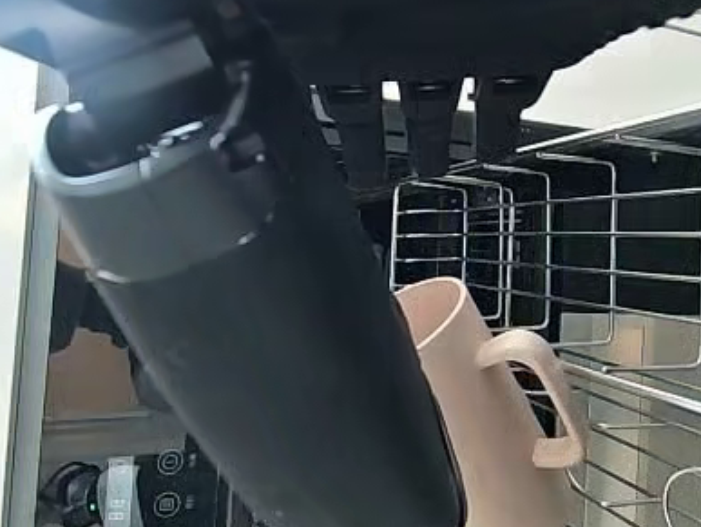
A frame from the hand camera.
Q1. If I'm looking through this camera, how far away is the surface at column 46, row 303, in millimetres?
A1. 276 mm

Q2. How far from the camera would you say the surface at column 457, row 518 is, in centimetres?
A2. 9 cm

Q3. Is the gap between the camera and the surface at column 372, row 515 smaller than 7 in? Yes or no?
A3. yes

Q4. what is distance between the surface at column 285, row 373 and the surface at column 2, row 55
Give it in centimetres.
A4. 27 cm

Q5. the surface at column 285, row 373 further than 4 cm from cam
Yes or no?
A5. yes

